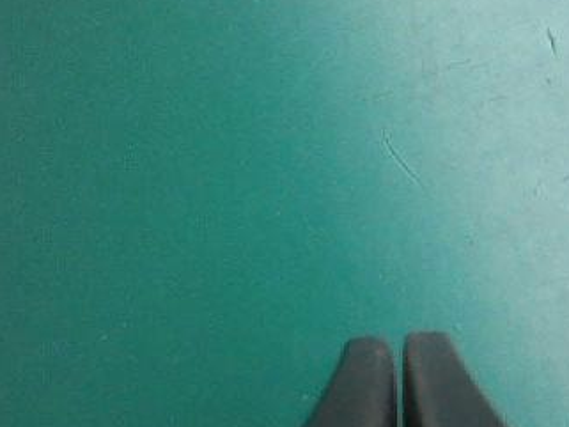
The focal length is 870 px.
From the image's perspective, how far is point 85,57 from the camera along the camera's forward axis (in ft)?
0.927

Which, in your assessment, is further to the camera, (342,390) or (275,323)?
(275,323)

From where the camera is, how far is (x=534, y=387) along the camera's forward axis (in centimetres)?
21.2

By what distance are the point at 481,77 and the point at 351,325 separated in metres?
0.077

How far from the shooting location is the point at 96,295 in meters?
0.257

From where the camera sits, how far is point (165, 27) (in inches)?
10.90

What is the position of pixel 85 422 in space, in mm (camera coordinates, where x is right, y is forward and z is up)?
(-52, 247, -56)

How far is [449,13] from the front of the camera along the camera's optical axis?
24.8cm

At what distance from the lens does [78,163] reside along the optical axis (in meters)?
0.272

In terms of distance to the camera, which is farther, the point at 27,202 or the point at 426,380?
the point at 27,202

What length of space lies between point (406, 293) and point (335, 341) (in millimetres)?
22

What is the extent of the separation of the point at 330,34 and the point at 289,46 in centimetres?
1.3

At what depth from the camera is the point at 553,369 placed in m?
0.211

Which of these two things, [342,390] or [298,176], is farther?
[298,176]

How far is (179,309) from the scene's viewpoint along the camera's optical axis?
247mm

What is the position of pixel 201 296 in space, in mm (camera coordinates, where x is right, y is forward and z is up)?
(-23, 247, -23)

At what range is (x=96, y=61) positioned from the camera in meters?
0.281

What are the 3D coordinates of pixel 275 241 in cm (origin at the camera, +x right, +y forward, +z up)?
(-0.2, 24.4, -0.8)

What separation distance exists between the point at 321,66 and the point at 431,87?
0.034 m

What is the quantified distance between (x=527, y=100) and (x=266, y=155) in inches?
2.96

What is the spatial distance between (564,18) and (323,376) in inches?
4.66
